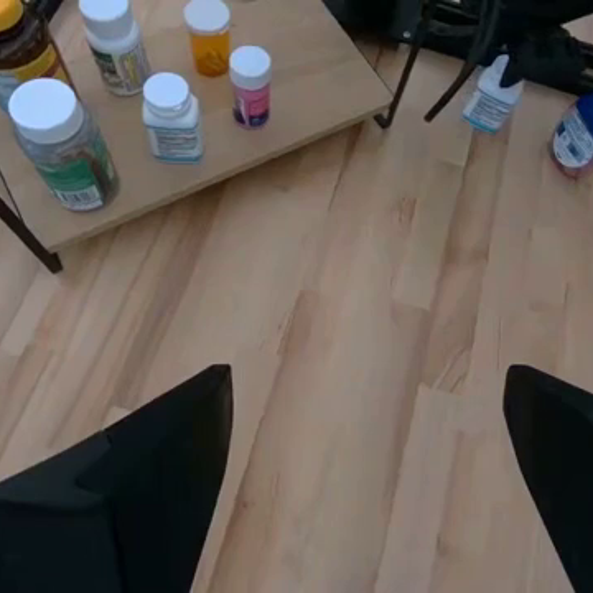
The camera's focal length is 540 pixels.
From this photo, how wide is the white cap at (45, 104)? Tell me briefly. 5cm or so.
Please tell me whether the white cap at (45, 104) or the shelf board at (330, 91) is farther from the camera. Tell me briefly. My answer is the shelf board.
